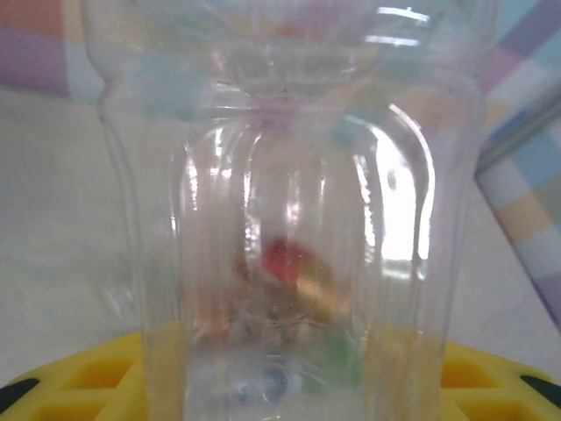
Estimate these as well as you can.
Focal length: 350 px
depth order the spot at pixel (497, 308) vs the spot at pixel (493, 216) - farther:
spot at pixel (493, 216)
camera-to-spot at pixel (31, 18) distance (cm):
40.0
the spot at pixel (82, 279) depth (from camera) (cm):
36.5
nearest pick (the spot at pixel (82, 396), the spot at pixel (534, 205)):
spot at pixel (82, 396)
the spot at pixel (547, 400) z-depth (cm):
5.6
